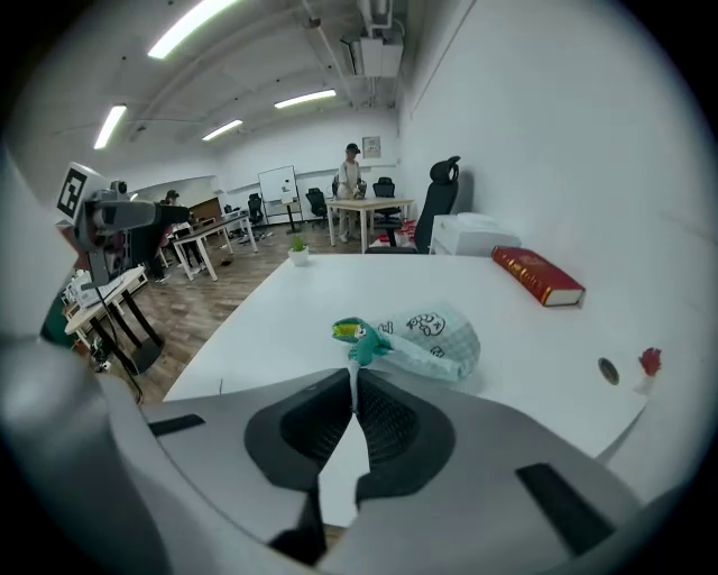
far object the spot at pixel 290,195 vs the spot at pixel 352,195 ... The spot at pixel 290,195
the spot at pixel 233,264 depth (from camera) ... 9 feet
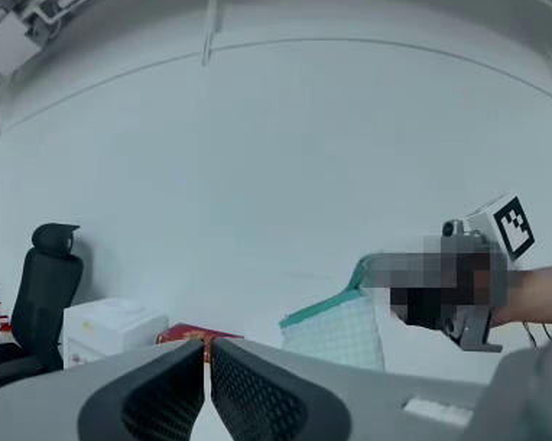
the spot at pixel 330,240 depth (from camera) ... 3 feet
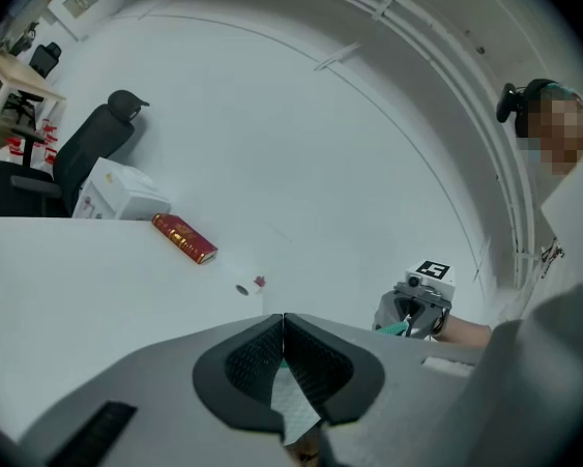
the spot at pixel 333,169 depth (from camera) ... 3 feet
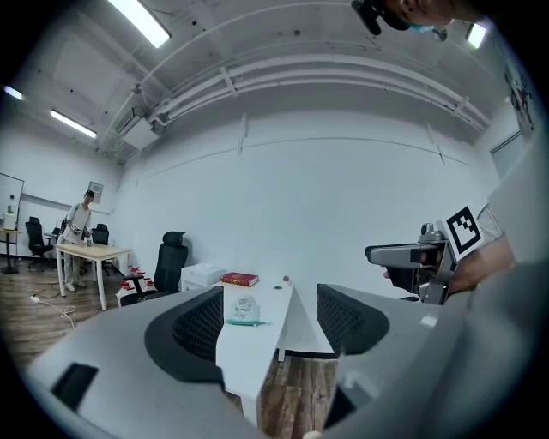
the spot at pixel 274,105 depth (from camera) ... 5 feet
